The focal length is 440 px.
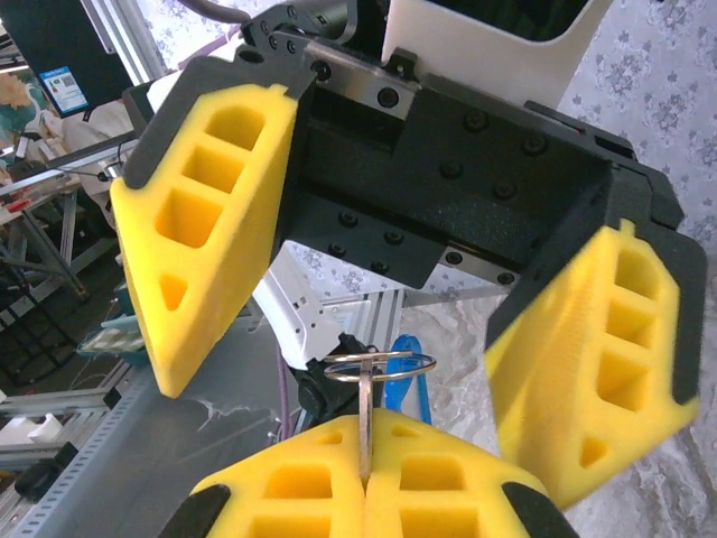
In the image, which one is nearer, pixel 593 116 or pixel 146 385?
pixel 593 116

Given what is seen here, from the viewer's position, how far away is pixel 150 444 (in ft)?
2.19

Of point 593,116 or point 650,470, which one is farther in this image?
point 593,116

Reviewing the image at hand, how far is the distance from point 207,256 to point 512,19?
8.5cm

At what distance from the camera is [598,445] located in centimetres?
7.9

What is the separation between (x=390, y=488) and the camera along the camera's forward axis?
0.06 meters

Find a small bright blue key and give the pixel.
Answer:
(410, 377)

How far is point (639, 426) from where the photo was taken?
0.08m

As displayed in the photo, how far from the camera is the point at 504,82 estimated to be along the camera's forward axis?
112mm

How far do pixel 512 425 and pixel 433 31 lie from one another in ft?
0.31

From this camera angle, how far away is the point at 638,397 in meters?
0.09

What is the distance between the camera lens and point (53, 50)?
29.49 inches

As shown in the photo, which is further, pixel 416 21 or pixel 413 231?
pixel 413 231

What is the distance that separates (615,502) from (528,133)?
1.467 feet

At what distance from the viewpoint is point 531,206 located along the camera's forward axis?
4.83 inches

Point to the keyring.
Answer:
(382, 364)

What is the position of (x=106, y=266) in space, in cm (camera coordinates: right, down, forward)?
(-215.2, -2.8, 369.5)

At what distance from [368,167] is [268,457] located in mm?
85

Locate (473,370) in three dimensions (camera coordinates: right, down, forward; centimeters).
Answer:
(15.8, 14.1, 60.9)
